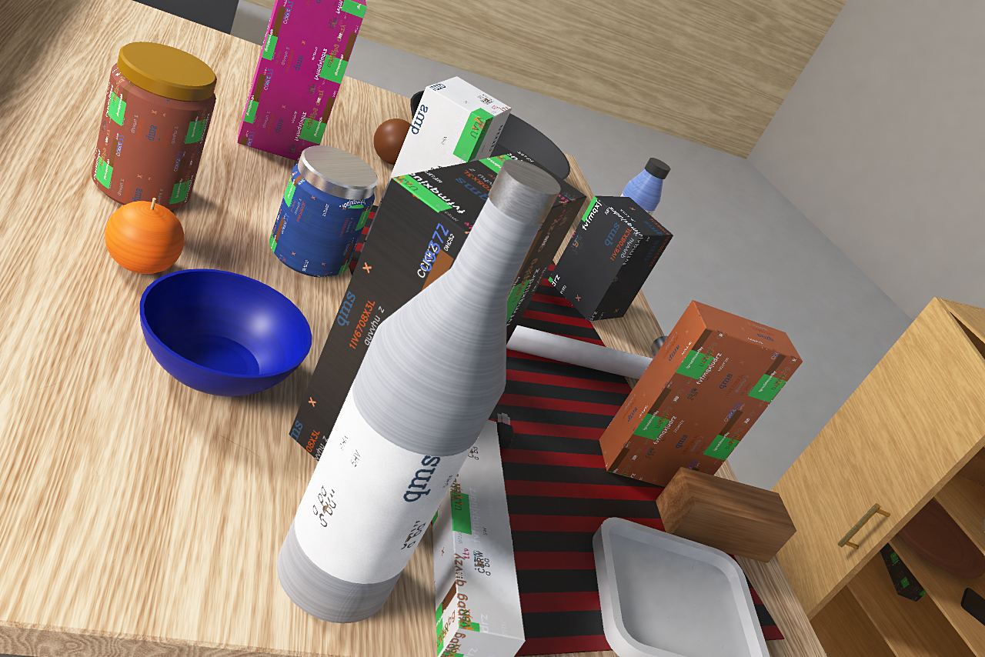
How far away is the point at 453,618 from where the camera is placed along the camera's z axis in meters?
0.53

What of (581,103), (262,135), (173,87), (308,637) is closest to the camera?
(308,637)

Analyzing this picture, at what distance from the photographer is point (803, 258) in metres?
3.77

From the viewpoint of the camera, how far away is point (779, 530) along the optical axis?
2.398ft

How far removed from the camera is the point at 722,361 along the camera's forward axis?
69.9 cm

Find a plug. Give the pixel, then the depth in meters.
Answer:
[504, 430], 0.725 meters

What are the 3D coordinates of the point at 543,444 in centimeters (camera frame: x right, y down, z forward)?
(4.5, 10.2, 75.7)

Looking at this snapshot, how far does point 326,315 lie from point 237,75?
489mm

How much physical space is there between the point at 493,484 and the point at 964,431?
112.9 centimetres

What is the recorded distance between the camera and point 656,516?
74.2 centimetres

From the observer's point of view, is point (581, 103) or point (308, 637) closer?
point (308, 637)

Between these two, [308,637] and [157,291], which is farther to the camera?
[157,291]

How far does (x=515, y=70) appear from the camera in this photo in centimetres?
395.8

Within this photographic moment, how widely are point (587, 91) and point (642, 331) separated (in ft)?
10.99

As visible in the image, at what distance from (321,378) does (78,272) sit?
0.24 metres

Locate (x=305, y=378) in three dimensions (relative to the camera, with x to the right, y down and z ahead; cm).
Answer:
(-15.1, 4.0, 69.8)

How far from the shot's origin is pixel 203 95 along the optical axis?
74.5 centimetres

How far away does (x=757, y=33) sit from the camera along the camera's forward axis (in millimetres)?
4226
